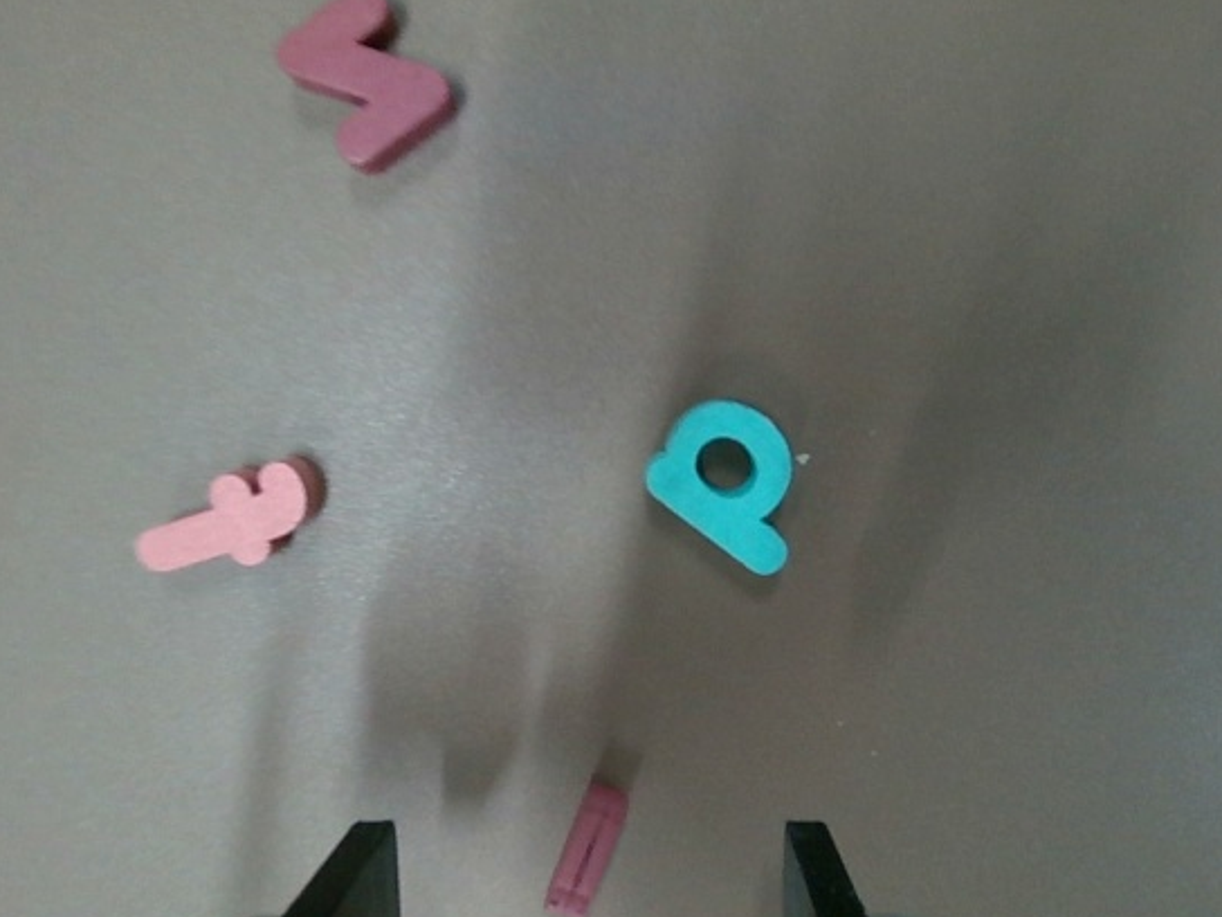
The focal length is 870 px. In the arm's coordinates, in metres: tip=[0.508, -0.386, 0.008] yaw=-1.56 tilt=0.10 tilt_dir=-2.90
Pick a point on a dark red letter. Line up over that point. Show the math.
Dark red letter: at (365, 77)
Going straight down, the gripper lands at: (592, 826)
Gap right in the picture ≈ -0.034 m
Gap up in the picture ≈ 0.141 m
Picture right, in the arm's axes = (cos(yaw), sin(yaw)) = (cos(-1.56), sin(-1.56)) = (0.011, -1.000)
Picture up, in the arm's axes = (-sin(yaw), cos(yaw)) = (1.000, 0.011)
Move = gap right * picture right + gap up * picture up = -0.034 * (0.011, -1.000) + 0.141 * (1.000, 0.011) = (0.141, 0.036) m
Target = tip + move = (0.508, -0.386) + (0.141, 0.036) = (0.649, -0.350) m
Distance to move = sqrt(0.141^2 + 0.036^2) = 0.146 m
Lined up to begin with (within 0.02 m)? 0.146 >= 0.02, so no
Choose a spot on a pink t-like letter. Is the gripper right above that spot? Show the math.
Pink t-like letter: at (230, 520)
Going straight down, the gripper lands at: (592, 826)
Gap right in the picture ≈ -0.065 m
Gap up in the picture ≈ 0.065 m
Picture right, in the arm's axes = (cos(yaw), sin(yaw)) = (cos(-1.56), sin(-1.56)) = (0.011, -1.000)
Picture up, in the arm's axes = (-sin(yaw), cos(yaw)) = (1.000, 0.011)
Move = gap right * picture right + gap up * picture up = -0.065 * (0.011, -1.000) + 0.065 * (1.000, 0.011) = (0.064, 0.066) m
Target = tip + move = (0.508, -0.386) + (0.064, 0.066) = (0.572, -0.320) m
Distance to move = sqrt(0.064^2 + 0.066^2) = 0.092 m
Lined up (within 0.02 m)? 0.092 >= 0.02, so no
